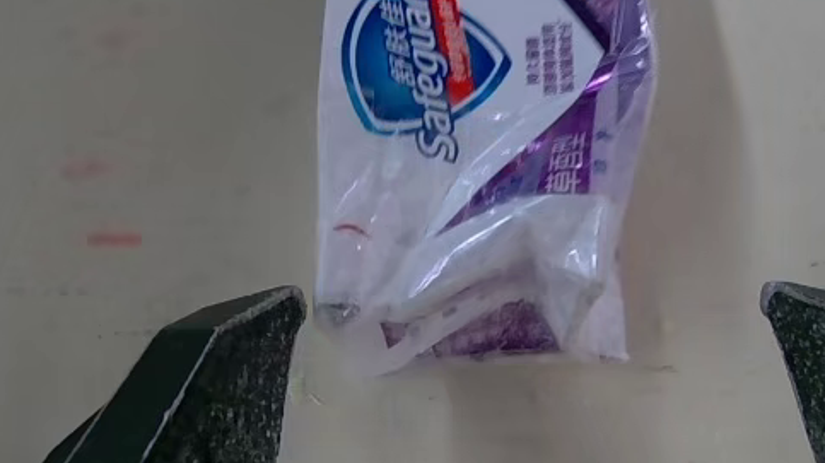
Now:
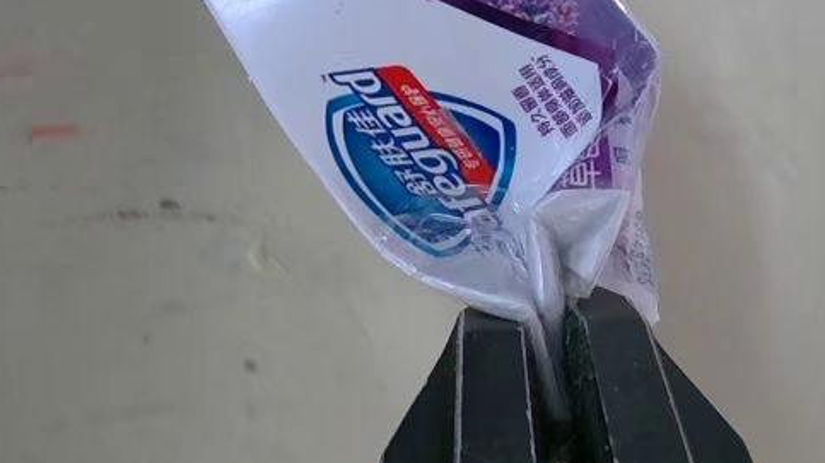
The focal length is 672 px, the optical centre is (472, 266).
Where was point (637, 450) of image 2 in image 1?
on the gripper
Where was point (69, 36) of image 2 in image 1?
[146, 144]
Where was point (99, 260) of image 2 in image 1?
hidden
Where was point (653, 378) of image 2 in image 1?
on the gripper
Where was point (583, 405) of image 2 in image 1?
on the gripper
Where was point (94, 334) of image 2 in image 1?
hidden
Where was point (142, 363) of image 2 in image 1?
out of view
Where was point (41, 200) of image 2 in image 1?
[94, 309]
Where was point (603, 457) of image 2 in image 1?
on the gripper
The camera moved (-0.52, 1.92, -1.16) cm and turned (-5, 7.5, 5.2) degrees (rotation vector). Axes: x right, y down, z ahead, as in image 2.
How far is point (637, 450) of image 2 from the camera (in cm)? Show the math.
Match in image 1: it moves with the camera, so can't triangulate
Estimated depth ≈ 6.2 cm
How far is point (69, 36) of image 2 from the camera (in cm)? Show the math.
Match in image 1: (146, 144)
Lens distortion: small
Without the rotation = (146, 144) rotated by (5, -7.5, -5.2) degrees = (8, 108)
Parallax in y = 108 - 36 = 72 px
Pixels from centre = 108 - 266 = -158 px
Depth = (focal length · move down - pixels from centre · move ahead) / parallax = (672 · 1.92 - (-158) · (-1.16)) / 72 = (1290.24 - 183.28) / 72 = 1106.96 / 72 = 15.4 cm
